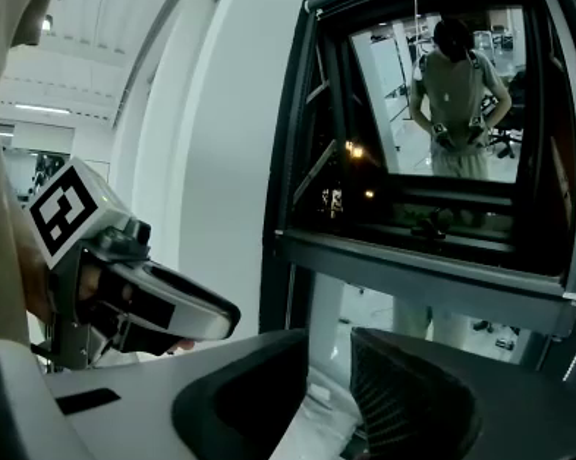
The actual distance between the point at (186, 73) and the point at (164, 183) is close to 690 millimeters.
The distance from the point at (440, 217) to the point at (298, 320) is 664 millimeters.
The estimated depth of the point at (176, 239) from the camera is 498 millimeters.
